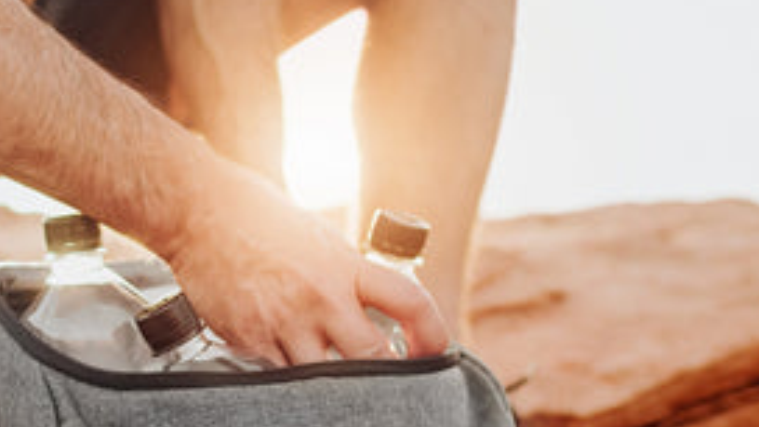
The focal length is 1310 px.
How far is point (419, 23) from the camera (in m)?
0.880
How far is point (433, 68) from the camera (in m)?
0.875
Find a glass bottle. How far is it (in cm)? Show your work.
Position in the image: (87, 300)
Edge pixels: (54, 216), (115, 369)
Span in pixels = √((115 − 54)² + (369 − 216)²) = 165 px
Real span ≈ 8.6 cm
Distance from the camera = focal length × real span ÷ span in pixels = 1310 × 8.6 ÷ 165 = 68.3 cm
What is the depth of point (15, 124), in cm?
60.3
